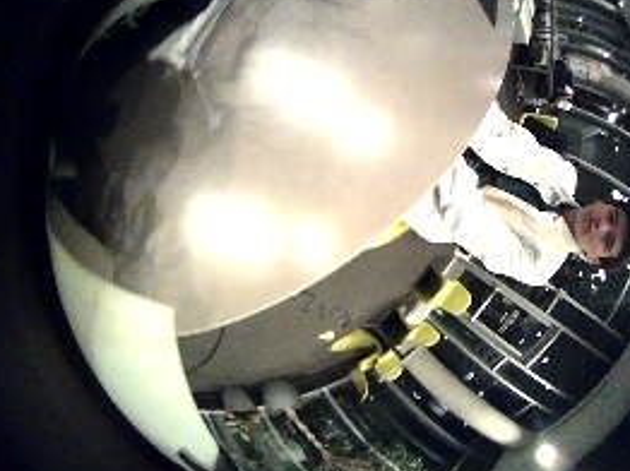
How far is point (265, 241) located from point (282, 61)? Use feet. Leave out the unit.
Answer: 0.3
I'd like the distance from the camera to point (282, 61). Use feet. Leave out the unit.
Answer: 0.2
how far away is point (448, 121) from the camera in this shot
Use feet. Leave out the unit.
Answer: 0.4
Checking: how far is point (381, 277) from my camera right now? Use feet. Leave out the unit.
Answer: 5.9
